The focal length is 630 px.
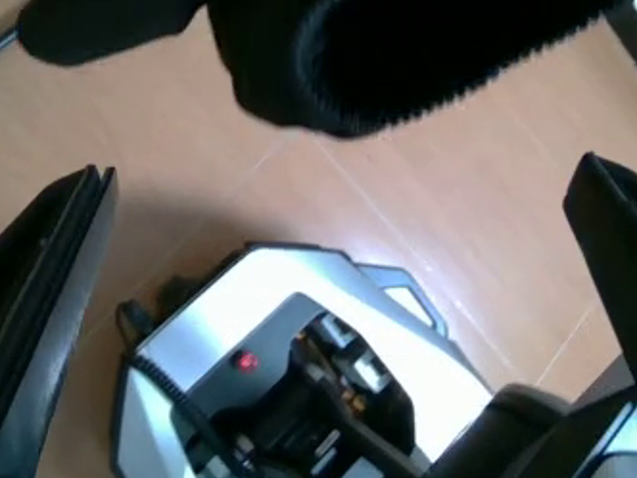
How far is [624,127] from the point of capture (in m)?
1.602

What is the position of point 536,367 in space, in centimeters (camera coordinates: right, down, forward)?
(49.8, 29.4, 147.3)

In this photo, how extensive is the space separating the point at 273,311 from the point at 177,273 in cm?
26.8

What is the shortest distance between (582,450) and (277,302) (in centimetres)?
65.0

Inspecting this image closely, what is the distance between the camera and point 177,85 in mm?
1148

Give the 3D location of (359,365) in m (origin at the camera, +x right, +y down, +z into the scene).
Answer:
(0.069, 0.217, 1.092)

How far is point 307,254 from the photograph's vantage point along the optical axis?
3.232ft

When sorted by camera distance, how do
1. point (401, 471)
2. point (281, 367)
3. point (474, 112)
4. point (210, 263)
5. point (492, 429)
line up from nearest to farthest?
point (492, 429) < point (401, 471) < point (281, 367) < point (210, 263) < point (474, 112)

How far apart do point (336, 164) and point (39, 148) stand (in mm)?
564

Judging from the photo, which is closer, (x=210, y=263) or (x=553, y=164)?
(x=210, y=263)

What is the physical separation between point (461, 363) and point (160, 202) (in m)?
0.605

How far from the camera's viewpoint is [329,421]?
97.9 centimetres

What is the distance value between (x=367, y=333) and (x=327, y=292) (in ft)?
0.312

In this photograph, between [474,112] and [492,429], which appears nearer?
[492,429]

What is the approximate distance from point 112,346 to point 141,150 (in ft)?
1.160

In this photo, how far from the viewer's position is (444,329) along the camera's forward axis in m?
1.118

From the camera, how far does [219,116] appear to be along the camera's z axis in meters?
1.181

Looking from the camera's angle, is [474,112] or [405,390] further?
[474,112]

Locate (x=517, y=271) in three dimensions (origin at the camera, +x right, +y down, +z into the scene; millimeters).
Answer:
(451, 73, 1456)

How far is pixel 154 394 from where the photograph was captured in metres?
0.877

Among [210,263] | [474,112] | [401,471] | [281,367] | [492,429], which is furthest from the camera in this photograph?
[474,112]

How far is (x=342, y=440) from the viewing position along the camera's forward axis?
951mm

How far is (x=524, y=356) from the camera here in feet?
4.788
